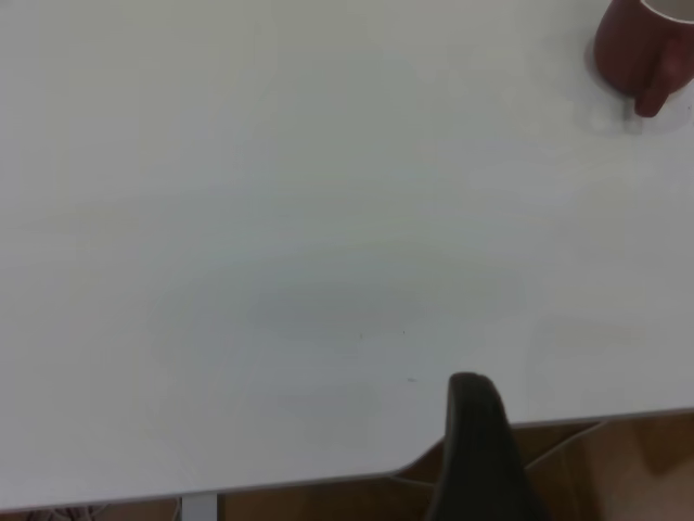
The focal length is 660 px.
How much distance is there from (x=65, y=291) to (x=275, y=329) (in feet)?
0.526

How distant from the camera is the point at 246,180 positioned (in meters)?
0.546

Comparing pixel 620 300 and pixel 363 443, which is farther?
pixel 620 300

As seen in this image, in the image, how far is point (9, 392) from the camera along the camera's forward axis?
18.34 inches

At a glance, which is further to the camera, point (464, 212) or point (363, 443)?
point (464, 212)

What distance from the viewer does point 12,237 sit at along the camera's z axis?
0.519 meters

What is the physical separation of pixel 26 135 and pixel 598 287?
1.572 ft

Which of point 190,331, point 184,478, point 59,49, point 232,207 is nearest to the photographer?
point 184,478

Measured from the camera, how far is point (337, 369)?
47.6cm

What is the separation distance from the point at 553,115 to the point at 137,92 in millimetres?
362

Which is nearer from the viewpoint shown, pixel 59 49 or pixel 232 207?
pixel 232 207

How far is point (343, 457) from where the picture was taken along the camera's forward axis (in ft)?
1.475

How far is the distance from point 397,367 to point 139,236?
0.225 metres

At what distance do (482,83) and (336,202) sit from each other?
0.588ft

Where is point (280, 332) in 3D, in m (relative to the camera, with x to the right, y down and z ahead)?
(-0.054, 0.047, 0.488)

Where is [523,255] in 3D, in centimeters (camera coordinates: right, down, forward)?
(13.2, -1.0, 52.0)

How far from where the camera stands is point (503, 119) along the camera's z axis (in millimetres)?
578

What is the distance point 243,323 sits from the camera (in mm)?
490

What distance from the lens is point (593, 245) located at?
0.525 m

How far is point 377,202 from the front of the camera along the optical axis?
1.767 ft

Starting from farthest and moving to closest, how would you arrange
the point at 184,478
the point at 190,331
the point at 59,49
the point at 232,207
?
the point at 59,49
the point at 232,207
the point at 190,331
the point at 184,478

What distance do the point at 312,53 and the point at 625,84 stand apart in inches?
10.81

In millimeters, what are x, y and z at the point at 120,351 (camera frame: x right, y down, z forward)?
(-168, 59, 480)
